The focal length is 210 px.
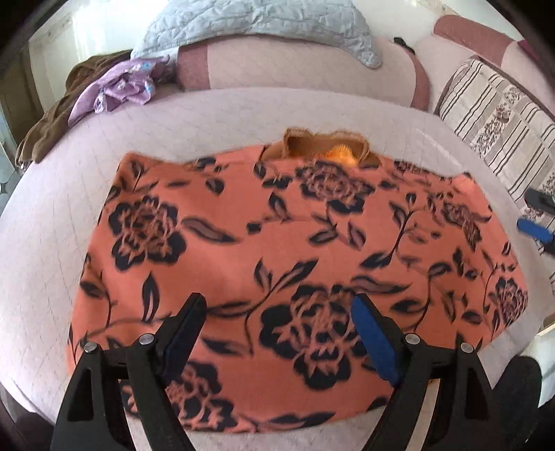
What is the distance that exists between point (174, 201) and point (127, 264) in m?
0.072

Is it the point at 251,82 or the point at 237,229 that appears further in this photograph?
the point at 251,82

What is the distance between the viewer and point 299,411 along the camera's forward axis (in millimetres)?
95

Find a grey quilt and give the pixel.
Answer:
(256, 24)

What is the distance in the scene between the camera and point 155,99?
0.389 metres

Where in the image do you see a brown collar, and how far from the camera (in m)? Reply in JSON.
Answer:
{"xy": [326, 146], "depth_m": 0.243}

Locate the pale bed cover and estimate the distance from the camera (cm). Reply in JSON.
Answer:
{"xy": [225, 115], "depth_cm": 32.9}

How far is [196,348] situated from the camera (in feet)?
0.373

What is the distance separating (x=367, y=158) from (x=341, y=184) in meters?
0.080

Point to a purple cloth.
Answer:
(121,86)

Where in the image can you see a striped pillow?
[500, 115]

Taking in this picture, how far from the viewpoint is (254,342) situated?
0.120 metres

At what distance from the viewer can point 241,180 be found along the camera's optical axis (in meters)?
0.204

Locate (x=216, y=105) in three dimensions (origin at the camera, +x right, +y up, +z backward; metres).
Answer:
(-0.125, 0.267, -0.357)

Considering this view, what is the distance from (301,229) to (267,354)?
0.326ft

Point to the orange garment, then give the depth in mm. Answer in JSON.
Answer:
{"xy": [295, 250], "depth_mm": 162}

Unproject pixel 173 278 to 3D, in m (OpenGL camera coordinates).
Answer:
(-0.076, -0.029, -0.139)

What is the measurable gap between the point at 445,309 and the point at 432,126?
1.896 feet

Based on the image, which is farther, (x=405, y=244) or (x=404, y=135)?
(x=404, y=135)

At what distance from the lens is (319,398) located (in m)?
0.100

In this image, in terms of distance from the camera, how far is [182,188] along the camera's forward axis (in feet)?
0.617

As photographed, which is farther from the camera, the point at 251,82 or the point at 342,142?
the point at 251,82

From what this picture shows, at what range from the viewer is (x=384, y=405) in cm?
9.4
